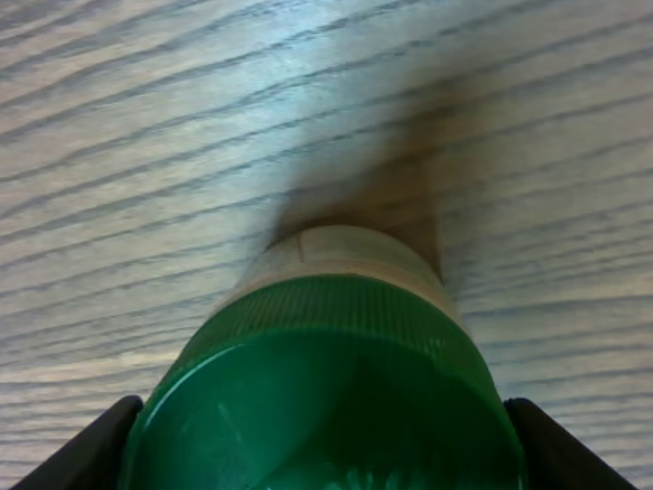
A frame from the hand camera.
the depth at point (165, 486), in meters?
0.074m
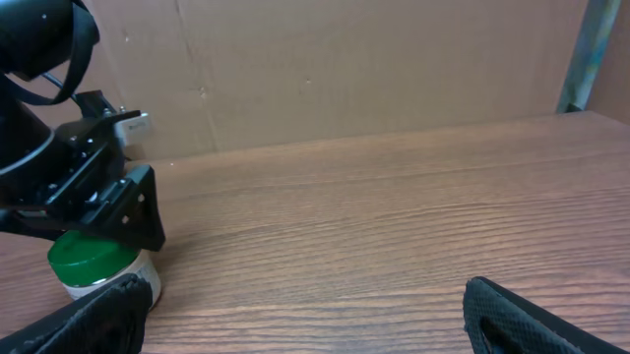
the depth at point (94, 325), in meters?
0.069m
